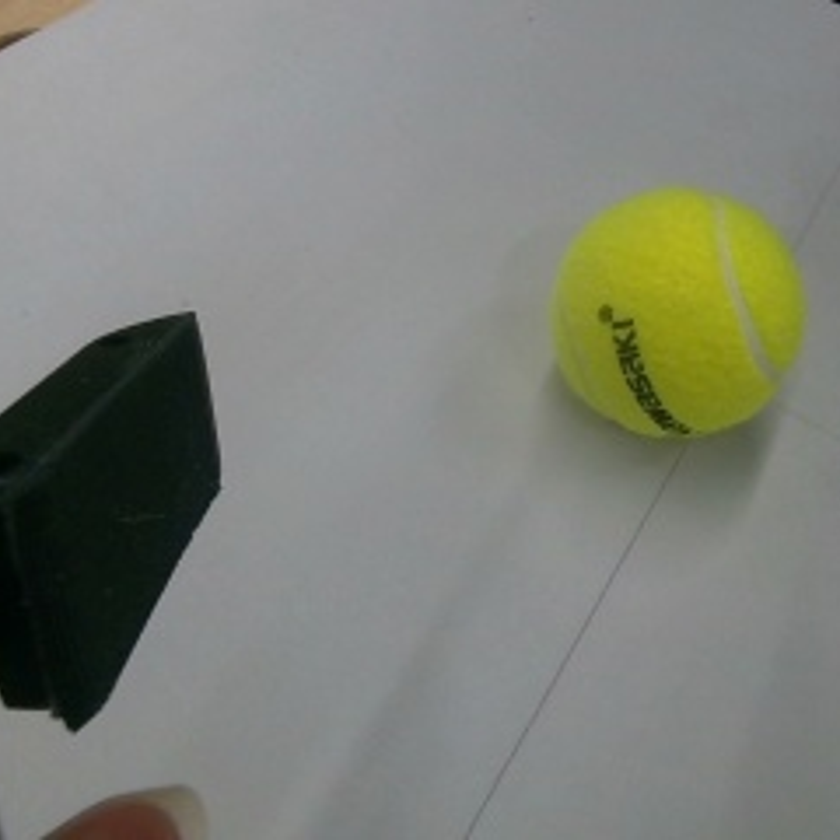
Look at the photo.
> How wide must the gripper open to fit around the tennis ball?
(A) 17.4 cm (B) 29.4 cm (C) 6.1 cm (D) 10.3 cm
C
